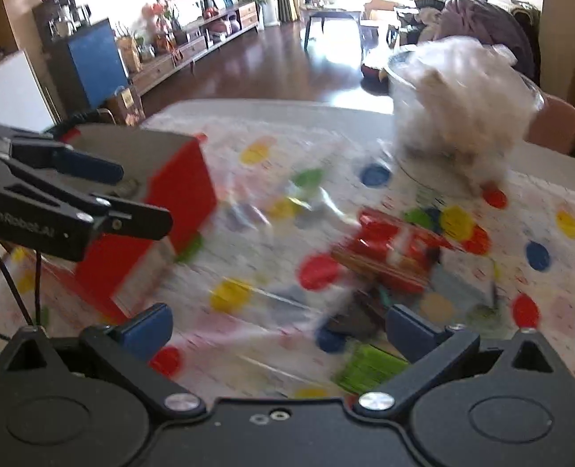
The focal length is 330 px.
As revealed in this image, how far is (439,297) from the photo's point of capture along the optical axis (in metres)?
0.289

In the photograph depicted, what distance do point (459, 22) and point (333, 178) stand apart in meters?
1.607

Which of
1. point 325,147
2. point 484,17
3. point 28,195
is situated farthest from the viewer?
point 484,17

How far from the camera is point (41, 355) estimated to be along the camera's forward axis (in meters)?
0.061

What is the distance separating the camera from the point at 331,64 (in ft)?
9.222

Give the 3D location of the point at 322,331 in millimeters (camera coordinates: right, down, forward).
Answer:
(33, 93, 302)

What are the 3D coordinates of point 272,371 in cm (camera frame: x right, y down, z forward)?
(-1.3, 12.4, 28.0)

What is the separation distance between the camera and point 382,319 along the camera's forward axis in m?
0.278

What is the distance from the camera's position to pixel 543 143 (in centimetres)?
58.3

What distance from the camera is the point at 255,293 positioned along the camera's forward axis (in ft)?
1.113

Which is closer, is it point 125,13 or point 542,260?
point 542,260

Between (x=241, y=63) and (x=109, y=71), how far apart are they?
58.34 inches

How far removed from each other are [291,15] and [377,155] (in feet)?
15.376

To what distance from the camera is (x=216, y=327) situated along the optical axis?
31.5 cm

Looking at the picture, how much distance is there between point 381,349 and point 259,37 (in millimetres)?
4334

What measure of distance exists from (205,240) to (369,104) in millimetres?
2122

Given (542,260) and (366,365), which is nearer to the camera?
(366,365)

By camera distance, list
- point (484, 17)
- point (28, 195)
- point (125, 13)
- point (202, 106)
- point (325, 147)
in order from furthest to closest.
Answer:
point (125, 13)
point (484, 17)
point (202, 106)
point (325, 147)
point (28, 195)

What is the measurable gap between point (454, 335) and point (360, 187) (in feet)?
1.201

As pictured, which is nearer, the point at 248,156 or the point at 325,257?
the point at 325,257

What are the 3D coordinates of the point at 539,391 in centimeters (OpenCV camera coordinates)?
(5.5, 3.4, 5.0)

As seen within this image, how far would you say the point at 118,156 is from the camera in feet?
1.524

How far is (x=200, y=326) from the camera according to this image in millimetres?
317
